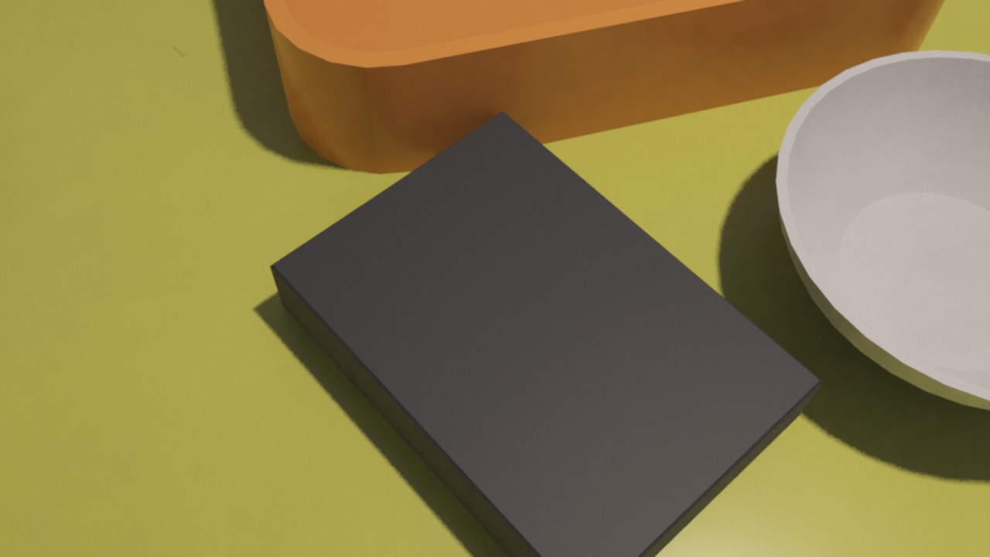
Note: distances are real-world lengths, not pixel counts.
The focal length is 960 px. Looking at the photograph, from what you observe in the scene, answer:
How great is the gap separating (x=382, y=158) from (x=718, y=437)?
5.50 inches

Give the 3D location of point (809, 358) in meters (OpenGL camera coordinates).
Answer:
(0.093, -0.024, -0.285)

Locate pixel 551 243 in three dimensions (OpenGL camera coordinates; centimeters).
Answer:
(1.6, 1.0, -27.6)

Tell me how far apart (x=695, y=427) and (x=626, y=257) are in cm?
5.4

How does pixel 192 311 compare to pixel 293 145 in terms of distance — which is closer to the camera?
pixel 192 311

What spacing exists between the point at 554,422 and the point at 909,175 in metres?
0.154

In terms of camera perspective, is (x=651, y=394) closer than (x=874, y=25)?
Yes

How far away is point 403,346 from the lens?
0.843 ft

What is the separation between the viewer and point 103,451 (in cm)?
26.4

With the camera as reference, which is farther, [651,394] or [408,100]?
[408,100]

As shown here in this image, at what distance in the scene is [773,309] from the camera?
11.56 inches

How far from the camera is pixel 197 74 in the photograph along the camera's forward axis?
1.116 feet

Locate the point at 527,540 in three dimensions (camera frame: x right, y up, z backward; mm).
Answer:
(8, -63, -230)

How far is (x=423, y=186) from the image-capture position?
28.6 cm

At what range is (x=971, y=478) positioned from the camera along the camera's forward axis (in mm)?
266

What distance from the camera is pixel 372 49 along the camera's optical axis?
34.5cm

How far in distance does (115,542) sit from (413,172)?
13.1 cm

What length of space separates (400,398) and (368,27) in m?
0.161

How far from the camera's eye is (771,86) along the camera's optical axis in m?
0.336

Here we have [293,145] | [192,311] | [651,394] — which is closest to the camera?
[651,394]

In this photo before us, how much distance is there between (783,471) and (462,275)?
0.104m

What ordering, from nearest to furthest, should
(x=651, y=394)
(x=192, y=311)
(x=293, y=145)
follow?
1. (x=651, y=394)
2. (x=192, y=311)
3. (x=293, y=145)

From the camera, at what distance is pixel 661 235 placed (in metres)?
0.307
